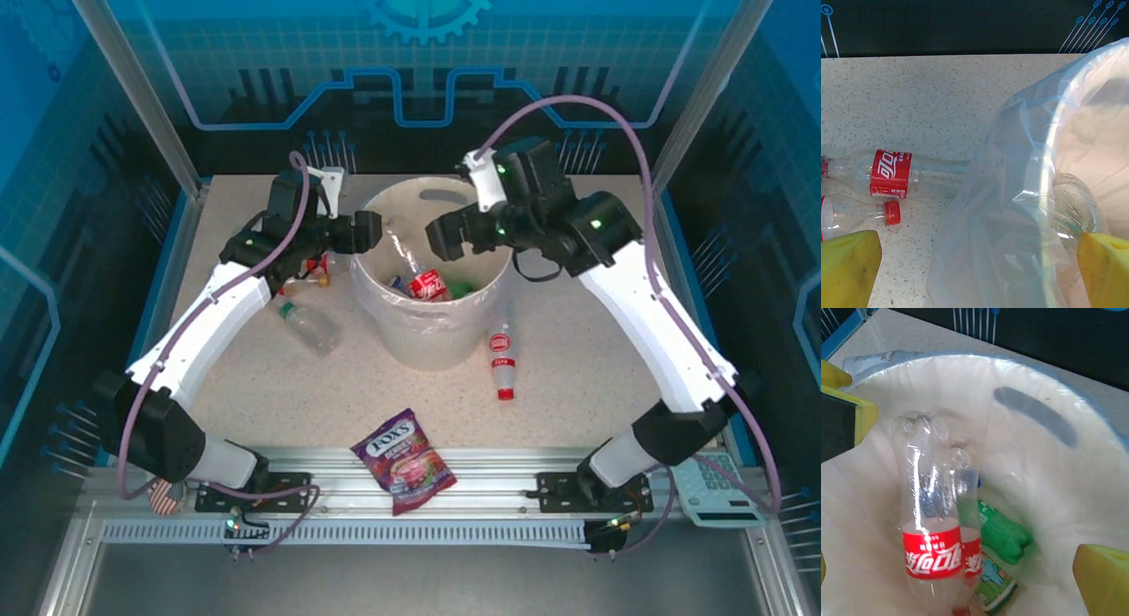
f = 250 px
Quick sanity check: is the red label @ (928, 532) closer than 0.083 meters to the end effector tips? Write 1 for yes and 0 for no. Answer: 0
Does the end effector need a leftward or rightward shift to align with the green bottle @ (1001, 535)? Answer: Right.
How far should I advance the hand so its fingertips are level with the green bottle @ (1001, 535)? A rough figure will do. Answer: Approximately 0.23 meters.
